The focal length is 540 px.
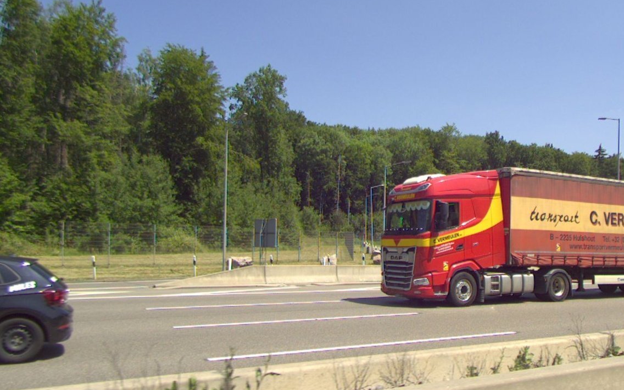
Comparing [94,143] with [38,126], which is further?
[38,126]

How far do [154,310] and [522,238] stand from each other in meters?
11.9

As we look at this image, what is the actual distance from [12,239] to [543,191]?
120 feet

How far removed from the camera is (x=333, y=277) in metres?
24.7

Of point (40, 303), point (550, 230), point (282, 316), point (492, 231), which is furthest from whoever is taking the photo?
point (550, 230)

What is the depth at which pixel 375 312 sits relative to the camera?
40.9 ft

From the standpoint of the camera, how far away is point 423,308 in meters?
13.4

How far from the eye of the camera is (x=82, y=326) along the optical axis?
307 inches

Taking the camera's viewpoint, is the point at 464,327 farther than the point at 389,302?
No

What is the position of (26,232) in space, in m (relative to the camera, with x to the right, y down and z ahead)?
(-23.43, 3.11, 47.21)

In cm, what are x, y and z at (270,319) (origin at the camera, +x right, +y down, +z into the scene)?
(-85, 251, 1127)

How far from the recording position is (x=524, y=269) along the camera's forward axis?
16310 mm

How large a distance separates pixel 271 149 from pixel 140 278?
64.8 m

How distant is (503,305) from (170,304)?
30.1ft

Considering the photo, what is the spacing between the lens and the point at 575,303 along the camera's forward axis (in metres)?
14.7

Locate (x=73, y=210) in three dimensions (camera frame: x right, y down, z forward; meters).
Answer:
(-18.00, 1.22, 43.24)

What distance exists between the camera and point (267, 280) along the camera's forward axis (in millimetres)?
22950

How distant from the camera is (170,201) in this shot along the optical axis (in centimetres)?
4989

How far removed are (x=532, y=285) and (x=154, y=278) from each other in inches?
487

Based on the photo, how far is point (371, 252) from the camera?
53.1 m

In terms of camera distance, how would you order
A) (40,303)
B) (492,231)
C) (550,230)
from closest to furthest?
(40,303), (492,231), (550,230)

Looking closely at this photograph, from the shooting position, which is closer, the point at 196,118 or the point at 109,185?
the point at 109,185

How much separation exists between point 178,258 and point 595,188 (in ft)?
84.2
